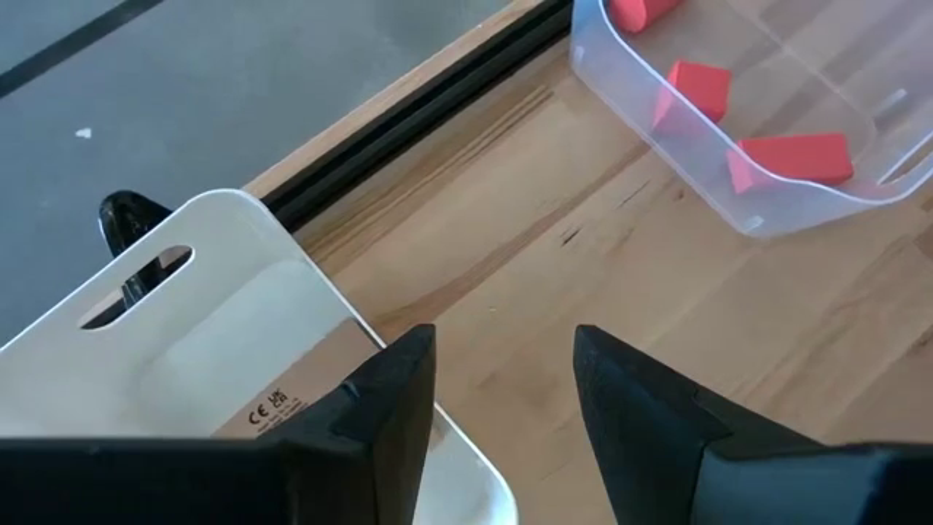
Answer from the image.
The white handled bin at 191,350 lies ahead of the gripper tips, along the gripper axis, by 14 centimetres.
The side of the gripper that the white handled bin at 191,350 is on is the left.
